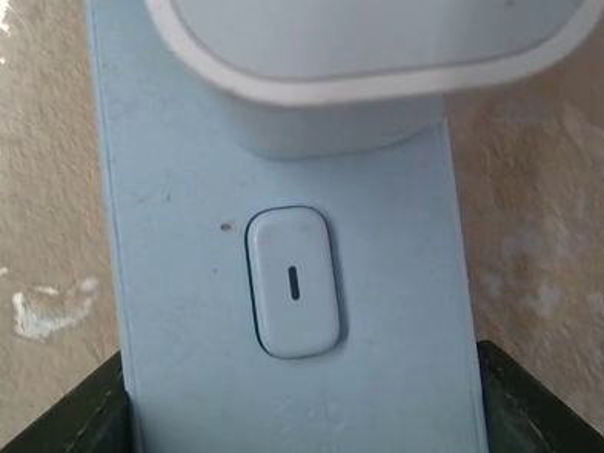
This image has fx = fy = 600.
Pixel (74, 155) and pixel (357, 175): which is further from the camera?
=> Pixel (74, 155) lies farther out.
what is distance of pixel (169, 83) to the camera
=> Close to 7.5 centimeters.
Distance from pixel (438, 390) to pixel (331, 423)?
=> Roughly 1.4 centimeters.
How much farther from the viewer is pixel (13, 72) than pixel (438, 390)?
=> Estimated 3.0 centimeters.
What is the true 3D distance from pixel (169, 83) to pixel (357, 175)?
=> Estimated: 2.6 centimeters.
